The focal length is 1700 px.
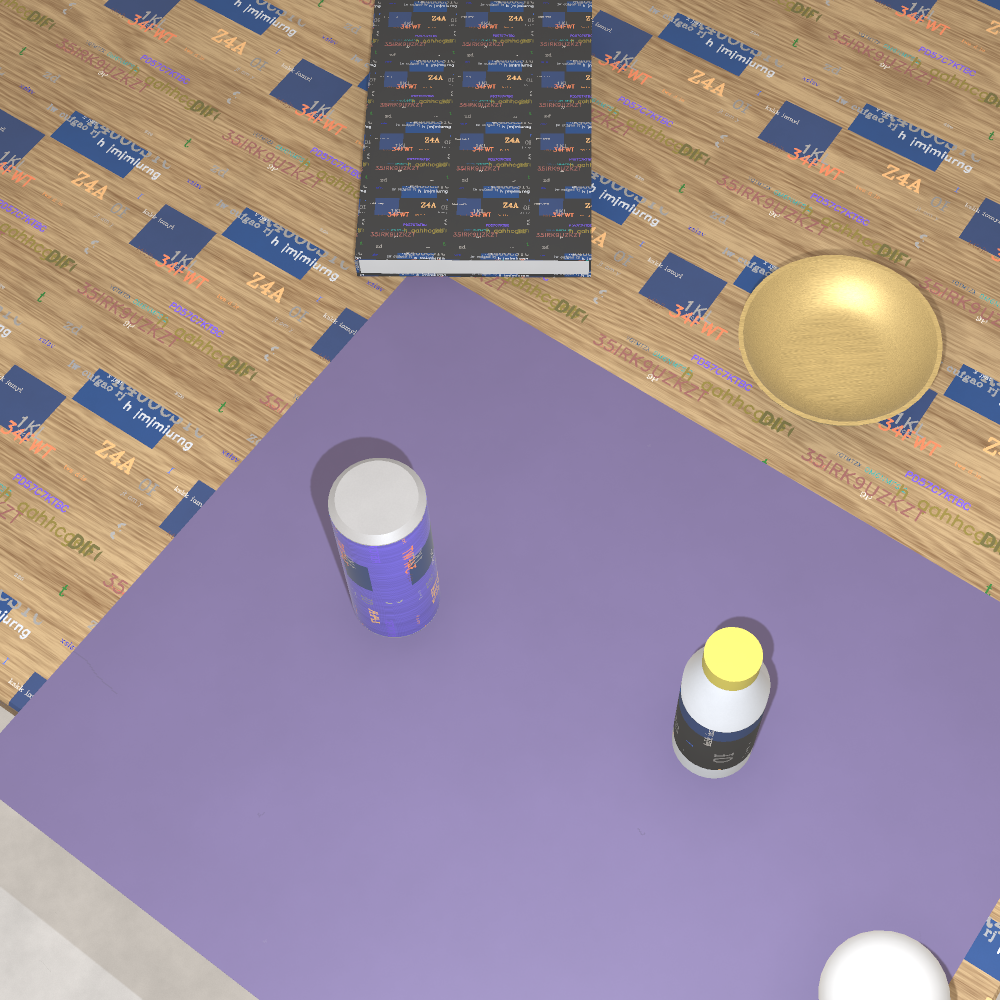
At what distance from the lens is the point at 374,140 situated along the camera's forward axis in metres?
1.16

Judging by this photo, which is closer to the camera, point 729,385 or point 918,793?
point 918,793

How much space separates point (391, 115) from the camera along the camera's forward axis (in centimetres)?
117.4

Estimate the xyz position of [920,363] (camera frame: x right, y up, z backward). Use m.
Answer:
(0.266, 0.086, -1.074)

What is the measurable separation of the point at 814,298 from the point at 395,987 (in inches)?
20.05

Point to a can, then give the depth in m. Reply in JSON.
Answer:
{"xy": [386, 546], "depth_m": 0.902}

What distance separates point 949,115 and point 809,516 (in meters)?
0.34

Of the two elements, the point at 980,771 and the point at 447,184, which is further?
the point at 447,184

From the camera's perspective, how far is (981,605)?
1.01 metres

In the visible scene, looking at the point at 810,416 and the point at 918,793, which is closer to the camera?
the point at 918,793

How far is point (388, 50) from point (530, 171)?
0.15 m

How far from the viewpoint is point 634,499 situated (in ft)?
3.46

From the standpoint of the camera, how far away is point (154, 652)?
1016 mm

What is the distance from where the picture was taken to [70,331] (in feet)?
3.69

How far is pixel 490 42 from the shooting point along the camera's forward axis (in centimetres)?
120.2

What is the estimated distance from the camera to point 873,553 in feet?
3.39

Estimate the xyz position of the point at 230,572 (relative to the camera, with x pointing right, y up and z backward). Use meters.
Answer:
(-0.165, -0.044, -1.038)

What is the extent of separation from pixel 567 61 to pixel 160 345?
0.35 metres

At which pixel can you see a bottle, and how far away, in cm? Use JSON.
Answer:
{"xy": [721, 704], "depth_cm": 88.1}
